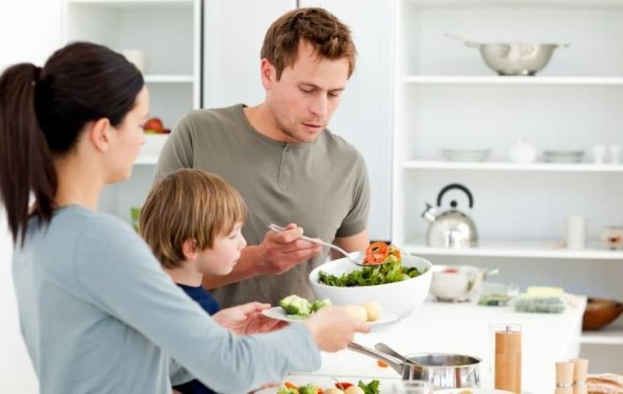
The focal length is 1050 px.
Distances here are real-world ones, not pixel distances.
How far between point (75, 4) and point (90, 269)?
3.49 m

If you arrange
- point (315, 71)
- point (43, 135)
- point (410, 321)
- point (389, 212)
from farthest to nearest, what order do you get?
point (389, 212), point (410, 321), point (315, 71), point (43, 135)

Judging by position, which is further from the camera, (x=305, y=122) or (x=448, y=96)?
(x=448, y=96)

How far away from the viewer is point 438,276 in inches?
148

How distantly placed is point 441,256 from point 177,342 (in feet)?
11.1

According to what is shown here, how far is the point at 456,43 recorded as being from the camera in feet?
15.7

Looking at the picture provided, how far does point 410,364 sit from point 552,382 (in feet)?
1.77

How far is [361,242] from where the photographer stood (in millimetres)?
2797

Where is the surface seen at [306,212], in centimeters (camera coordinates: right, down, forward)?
(-1, 4, 258)

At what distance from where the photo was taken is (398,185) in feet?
14.5

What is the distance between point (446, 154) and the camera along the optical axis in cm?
448

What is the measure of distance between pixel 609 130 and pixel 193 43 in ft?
6.40

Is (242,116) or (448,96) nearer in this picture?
(242,116)

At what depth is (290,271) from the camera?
103 inches

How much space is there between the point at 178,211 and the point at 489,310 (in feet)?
5.97

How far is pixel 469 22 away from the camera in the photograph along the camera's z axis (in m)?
4.74

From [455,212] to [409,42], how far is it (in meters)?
0.77

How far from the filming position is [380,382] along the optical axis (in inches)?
83.7

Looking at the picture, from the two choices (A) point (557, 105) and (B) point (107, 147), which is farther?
(A) point (557, 105)

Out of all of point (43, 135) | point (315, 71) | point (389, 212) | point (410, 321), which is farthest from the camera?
point (389, 212)

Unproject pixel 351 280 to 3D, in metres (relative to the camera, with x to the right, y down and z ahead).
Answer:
(0.09, 0.19, 2.39)

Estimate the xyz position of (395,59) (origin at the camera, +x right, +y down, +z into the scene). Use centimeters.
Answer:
(35, -57, 436)

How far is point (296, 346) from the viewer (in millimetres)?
1566
